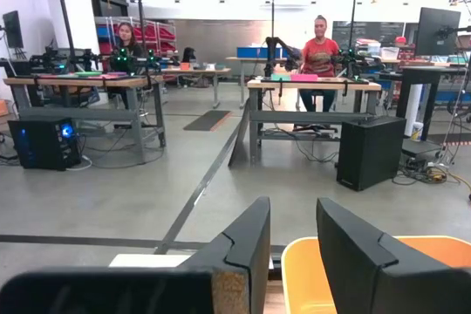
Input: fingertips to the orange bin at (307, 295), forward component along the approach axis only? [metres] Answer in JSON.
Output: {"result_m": 0.142}
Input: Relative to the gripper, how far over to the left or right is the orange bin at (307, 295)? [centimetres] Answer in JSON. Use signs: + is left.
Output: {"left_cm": -3.2}
